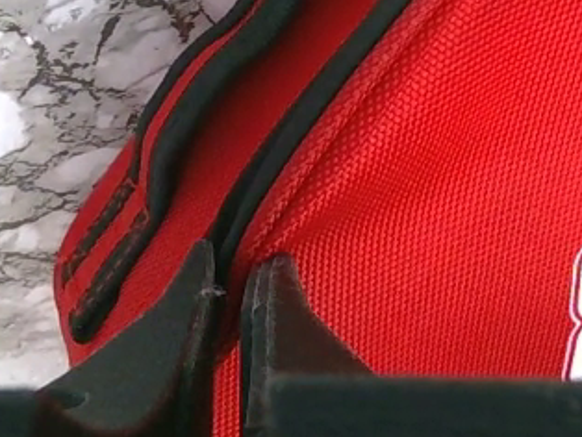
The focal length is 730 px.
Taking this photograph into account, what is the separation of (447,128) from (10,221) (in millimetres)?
137

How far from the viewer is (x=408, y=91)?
0.466 ft

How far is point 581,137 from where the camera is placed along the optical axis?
164 millimetres

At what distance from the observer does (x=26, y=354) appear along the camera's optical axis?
23.8 cm

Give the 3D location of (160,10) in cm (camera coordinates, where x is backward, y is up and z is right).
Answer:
(-20.8, 6.1, -3.8)

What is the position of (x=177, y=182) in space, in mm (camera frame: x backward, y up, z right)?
(-167, 8, -26)

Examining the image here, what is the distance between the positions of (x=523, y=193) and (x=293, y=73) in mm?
58

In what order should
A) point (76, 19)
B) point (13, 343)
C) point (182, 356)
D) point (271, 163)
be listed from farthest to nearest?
1. point (13, 343)
2. point (76, 19)
3. point (271, 163)
4. point (182, 356)

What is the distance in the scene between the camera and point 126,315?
15.7 cm

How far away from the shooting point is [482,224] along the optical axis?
0.530 feet

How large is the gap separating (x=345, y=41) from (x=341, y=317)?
0.187 ft

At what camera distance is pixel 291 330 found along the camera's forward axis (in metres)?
0.099

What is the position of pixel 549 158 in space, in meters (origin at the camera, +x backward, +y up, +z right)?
(-0.163, 0.014, 0.058)

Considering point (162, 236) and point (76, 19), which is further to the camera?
point (76, 19)

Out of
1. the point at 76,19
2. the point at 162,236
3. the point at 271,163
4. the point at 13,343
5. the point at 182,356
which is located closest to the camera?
the point at 182,356

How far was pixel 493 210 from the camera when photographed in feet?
0.529

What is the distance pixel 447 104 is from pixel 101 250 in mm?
90

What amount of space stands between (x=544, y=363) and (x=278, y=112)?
0.096 m

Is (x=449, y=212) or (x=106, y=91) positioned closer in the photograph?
(x=449, y=212)

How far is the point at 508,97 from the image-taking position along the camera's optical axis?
0.153 m

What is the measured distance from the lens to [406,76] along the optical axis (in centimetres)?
14.1

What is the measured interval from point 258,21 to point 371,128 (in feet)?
0.122
